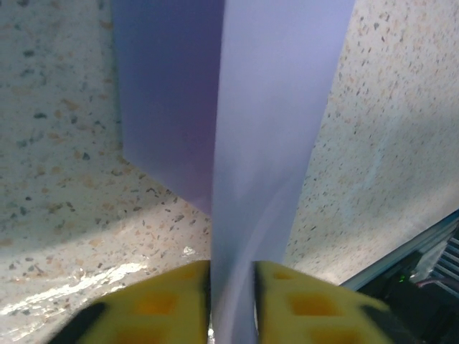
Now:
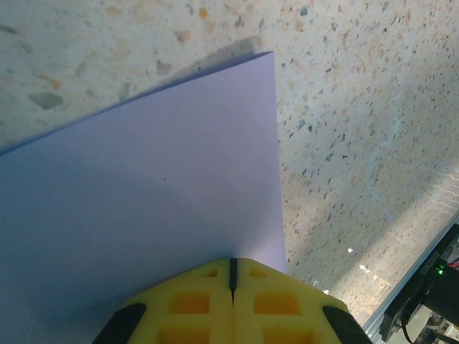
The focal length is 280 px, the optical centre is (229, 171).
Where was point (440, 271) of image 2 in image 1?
[401, 280]
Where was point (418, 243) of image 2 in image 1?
[391, 231]
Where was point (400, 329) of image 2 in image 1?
hidden
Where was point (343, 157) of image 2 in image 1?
[382, 38]
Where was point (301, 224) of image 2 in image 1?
[344, 72]
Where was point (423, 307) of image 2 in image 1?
hidden
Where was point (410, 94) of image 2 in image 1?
[428, 34]
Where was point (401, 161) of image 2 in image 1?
[407, 101]
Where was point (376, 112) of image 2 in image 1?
[408, 22]
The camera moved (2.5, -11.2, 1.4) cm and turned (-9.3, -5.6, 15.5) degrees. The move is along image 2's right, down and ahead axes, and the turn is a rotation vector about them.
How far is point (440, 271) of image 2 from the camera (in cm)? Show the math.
Match in image 1: (401, 280)
Lens distortion: small
Corrected for the turn = (401, 280) rotated by (9.3, 5.6, -15.5) degrees = (452, 182)
Parallax in y = 182 − 271 = -89 px
Pixels from centre = 182 − 171 = 11 px
Depth = (focal length × move down − pixels from centre × move ahead) / parallax = (280 × (-11.2) − 11 × 1.4) / (-89) = (-3136 − 15.4) / (-89) = -3151.4 / (-89) = 35.4 cm
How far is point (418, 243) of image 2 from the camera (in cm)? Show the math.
Match in image 1: (391, 231)
Lens distortion: small
Corrected for the turn = (391, 231) rotated by (9.3, 5.6, -15.5) degrees = (433, 136)
Parallax in y = 136 − 243 = -107 px
Pixels from centre = 136 − 171 = -35 px
Depth = (focal length × move down − pixels from centre × move ahead) / parallax = (280 × (-11.2) − (-35) × 1.4) / (-107) = (-3136 − (-49)) / (-107) = -3087 / (-107) = 28.9 cm
